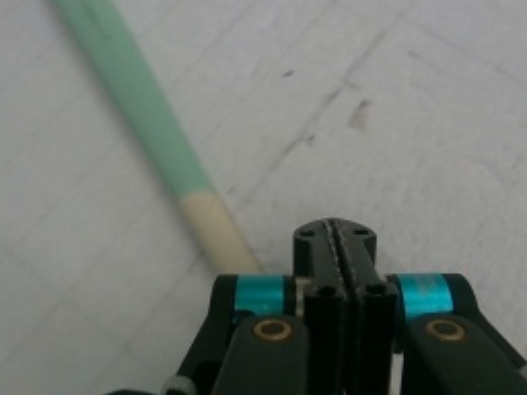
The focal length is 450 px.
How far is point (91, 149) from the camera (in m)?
0.124
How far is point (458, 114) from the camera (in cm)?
13.1
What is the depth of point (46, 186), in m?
0.120
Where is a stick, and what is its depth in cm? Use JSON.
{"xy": [147, 112], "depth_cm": 12.8}
